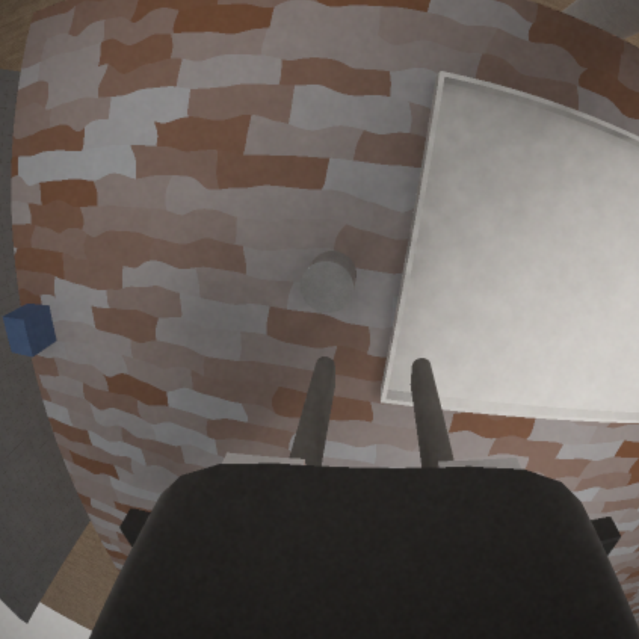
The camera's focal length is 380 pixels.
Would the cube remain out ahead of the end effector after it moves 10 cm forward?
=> no
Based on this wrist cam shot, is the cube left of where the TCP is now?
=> yes
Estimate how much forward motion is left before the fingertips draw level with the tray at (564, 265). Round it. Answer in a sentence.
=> In the pointing direction, the distance still to close between the jaws and the tray is 11 cm.
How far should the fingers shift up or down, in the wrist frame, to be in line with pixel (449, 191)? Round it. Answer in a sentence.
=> The vertical component of pixel (449, 191)'s offset from the gripper axis, in the wrist image, is 5 cm up.
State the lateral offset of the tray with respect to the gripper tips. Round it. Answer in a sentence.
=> The side offset from the fingertips to the tray works out to 12 cm right.
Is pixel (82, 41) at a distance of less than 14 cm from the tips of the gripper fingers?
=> no
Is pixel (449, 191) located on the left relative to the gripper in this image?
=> no
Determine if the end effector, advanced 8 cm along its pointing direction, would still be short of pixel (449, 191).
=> yes
